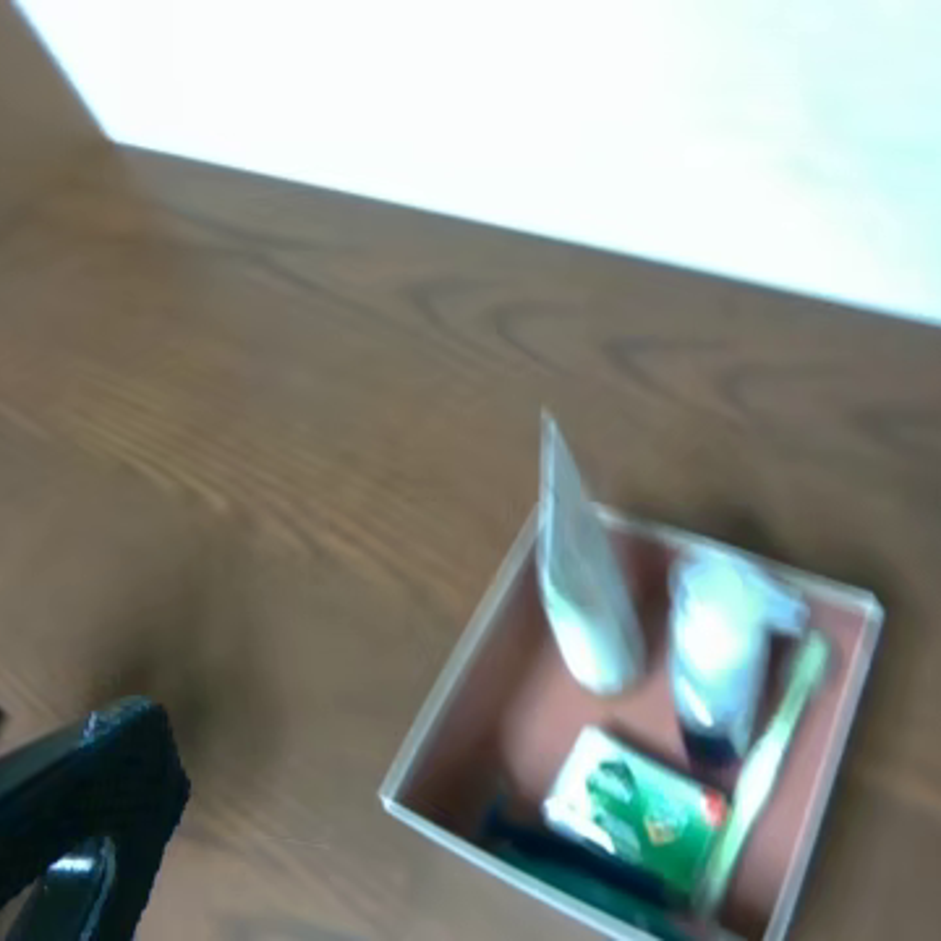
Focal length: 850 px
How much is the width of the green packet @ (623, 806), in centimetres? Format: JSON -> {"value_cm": 5.2}
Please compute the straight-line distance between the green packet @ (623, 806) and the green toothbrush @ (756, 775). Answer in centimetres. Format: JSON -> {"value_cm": 7.5}
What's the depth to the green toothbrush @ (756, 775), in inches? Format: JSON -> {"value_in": 18.2}
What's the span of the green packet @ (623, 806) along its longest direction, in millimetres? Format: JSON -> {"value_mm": 89}
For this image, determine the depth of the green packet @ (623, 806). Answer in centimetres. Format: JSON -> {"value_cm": 45.2}
